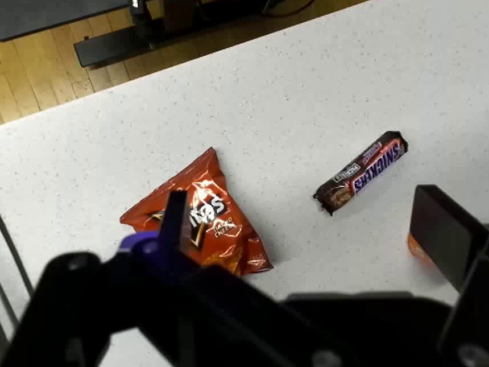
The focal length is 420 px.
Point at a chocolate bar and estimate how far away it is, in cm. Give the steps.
Location: (385, 151)
Edge pixels: (321, 204), (402, 137)
Span in the image = sqrt((402 - 321)**2 + (204 - 137)**2) = 105 px
Physical span ~ 12.4 cm
Depth = focal length * physical span / span in the image = 420 * 12.4 / 105 = 49.6 cm
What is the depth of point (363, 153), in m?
0.511
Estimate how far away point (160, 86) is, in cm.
47.7
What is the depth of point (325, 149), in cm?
50.8
